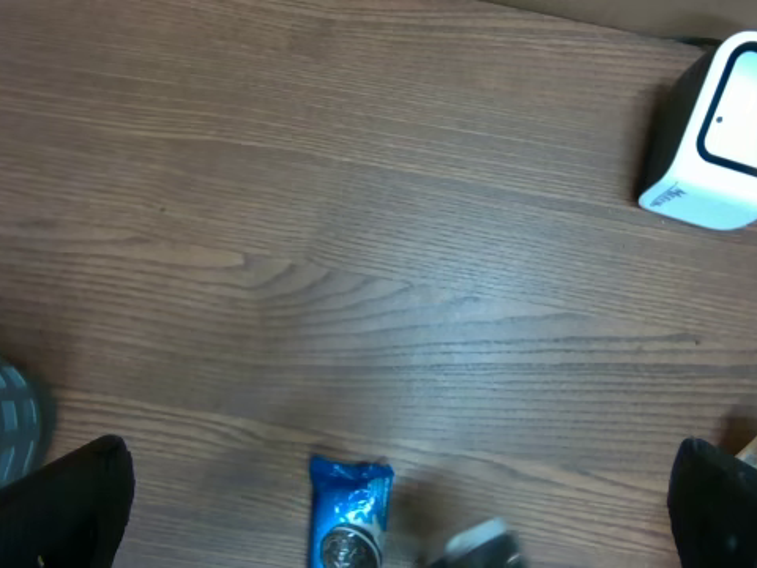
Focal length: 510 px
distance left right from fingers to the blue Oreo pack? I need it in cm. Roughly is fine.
Left by 3 centimeters

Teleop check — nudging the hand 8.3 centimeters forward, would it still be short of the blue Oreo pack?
Yes

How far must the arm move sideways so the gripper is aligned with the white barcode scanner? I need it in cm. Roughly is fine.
Right by 25 centimeters

